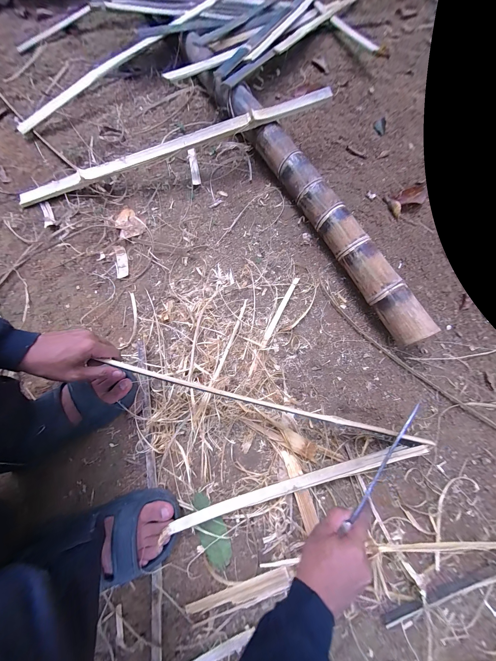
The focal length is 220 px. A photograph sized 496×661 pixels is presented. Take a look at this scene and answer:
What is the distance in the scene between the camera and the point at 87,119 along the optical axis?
71.9 cm

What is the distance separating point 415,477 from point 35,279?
0.973 m

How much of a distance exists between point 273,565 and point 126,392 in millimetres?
406

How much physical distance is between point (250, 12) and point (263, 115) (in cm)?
59.2

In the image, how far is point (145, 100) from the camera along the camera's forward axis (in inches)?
28.95

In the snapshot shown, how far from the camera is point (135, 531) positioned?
35.4cm

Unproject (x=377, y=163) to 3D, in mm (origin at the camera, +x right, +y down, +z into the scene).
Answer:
(394, -506, 664)

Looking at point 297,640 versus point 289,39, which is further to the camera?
point 289,39

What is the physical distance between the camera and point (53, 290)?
21.57 inches

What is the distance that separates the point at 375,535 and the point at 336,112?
3.717 ft

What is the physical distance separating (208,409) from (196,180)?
0.640m

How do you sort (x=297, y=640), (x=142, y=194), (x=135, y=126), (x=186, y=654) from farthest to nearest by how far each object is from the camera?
(x=135, y=126) > (x=142, y=194) > (x=186, y=654) > (x=297, y=640)

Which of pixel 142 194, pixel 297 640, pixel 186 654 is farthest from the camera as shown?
pixel 142 194

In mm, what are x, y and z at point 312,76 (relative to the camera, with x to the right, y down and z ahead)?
(227, -902, 775)

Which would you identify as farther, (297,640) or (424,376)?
(424,376)

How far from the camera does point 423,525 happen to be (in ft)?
1.282

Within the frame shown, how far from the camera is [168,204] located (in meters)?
0.635

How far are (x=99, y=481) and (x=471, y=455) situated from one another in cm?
72.7

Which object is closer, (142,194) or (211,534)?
(211,534)

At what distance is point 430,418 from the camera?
0.453m

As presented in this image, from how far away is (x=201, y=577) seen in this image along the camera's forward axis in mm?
381

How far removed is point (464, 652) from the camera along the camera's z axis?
34.4 cm

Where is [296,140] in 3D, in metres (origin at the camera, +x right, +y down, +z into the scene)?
(0.151, -0.586, 0.673)
